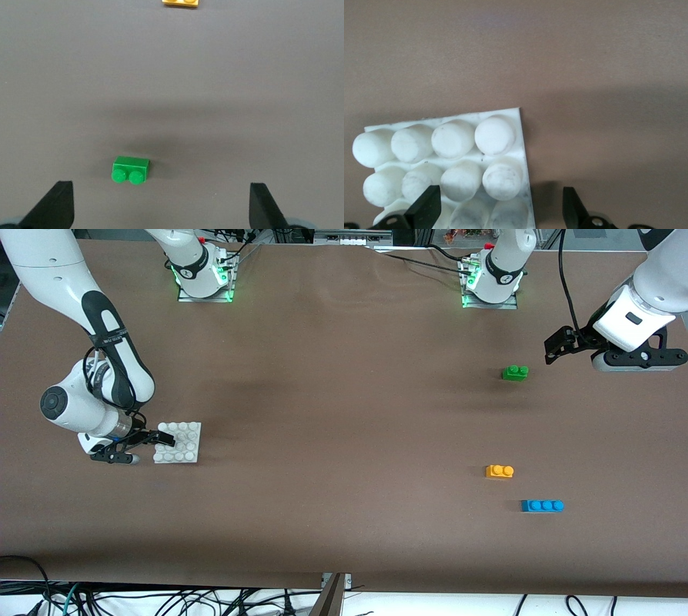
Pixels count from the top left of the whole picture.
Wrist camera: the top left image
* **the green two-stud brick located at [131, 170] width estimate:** 6.3 cm
